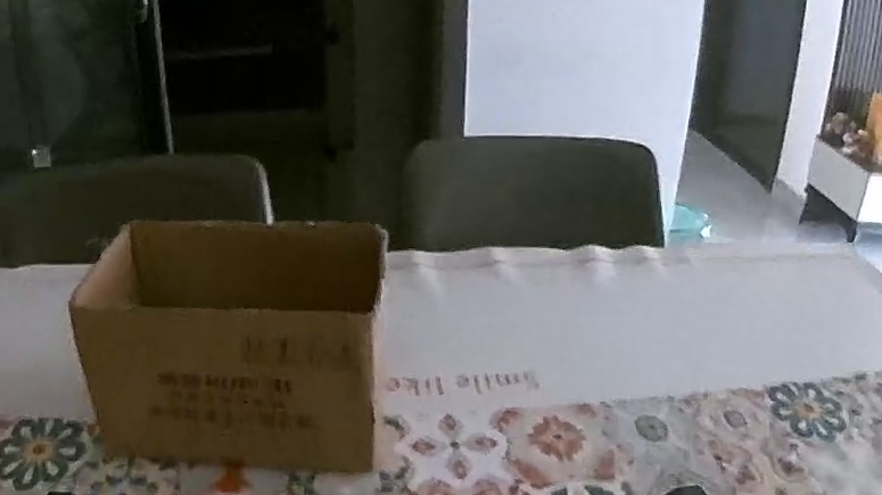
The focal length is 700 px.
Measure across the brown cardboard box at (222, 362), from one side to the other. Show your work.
Actual size ~ 20.8 cm
Opposite edges: (218, 460), (230, 223)
Apparent size = sqrt((230 - 218)**2 + (460 - 223)**2) = 237 px
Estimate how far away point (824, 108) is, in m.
2.440
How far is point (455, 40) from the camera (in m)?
1.543
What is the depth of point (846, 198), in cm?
231.1
